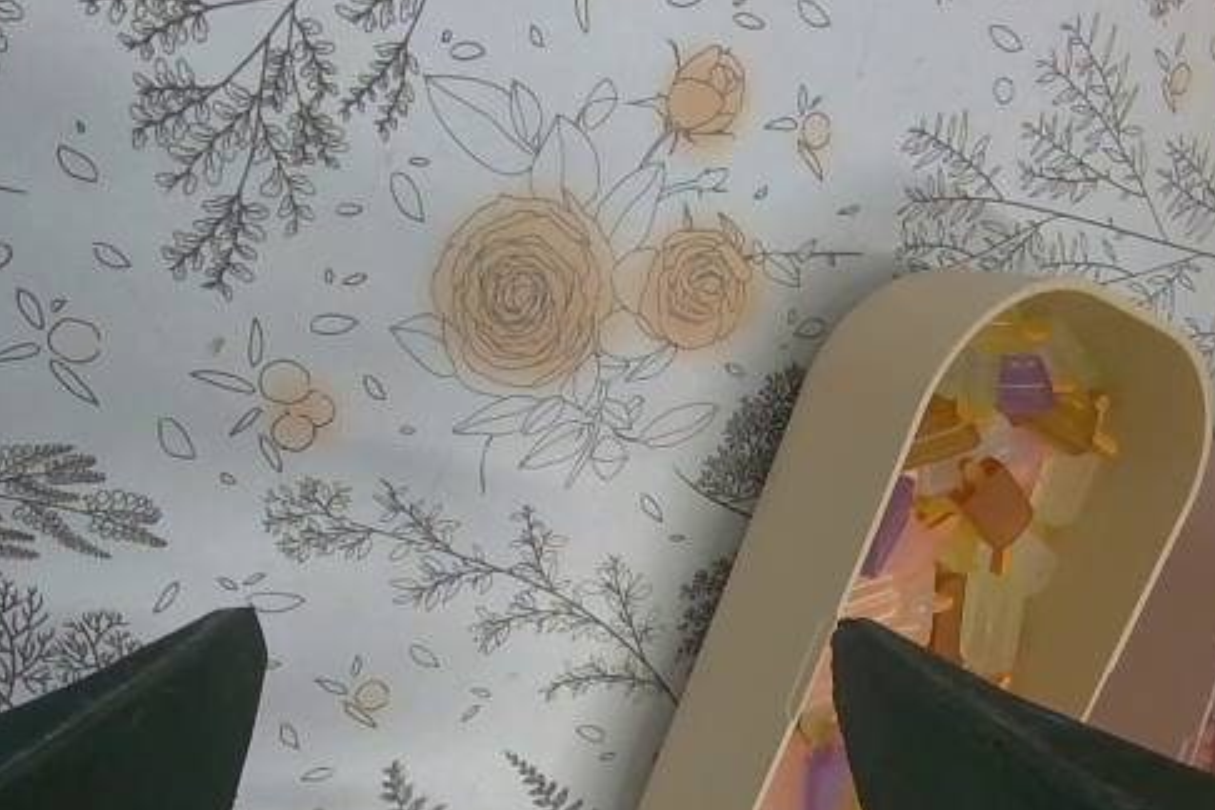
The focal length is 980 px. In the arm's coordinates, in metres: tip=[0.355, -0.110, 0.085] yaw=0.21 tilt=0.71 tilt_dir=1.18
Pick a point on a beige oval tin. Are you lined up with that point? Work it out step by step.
Beige oval tin: pixel (733, 738)
Spot straight below the gripper: (409, 520)
Gap right in the picture ≈ 0.064 m
Gap up in the picture ≈ -0.051 m
Picture right, in the arm's axes = (cos(yaw), sin(yaw)) = (cos(0.21), sin(0.21)) = (0.978, 0.208)
Picture up, in the arm's axes = (-sin(yaw), cos(yaw)) = (-0.208, 0.978)
Move = gap right · picture right + gap up · picture up = 0.064 · (0.978, 0.208) + (-0.051) · (-0.208, 0.978) = (0.073, -0.037) m
Target = tip + move = (0.355, -0.110) + (0.073, -0.037) = (0.428, -0.147) m
Distance to move = √(0.073² + (-0.037)²) = 0.082 m
Lined up (within 0.02 m)? 0.082 ≥ 0.02, so no
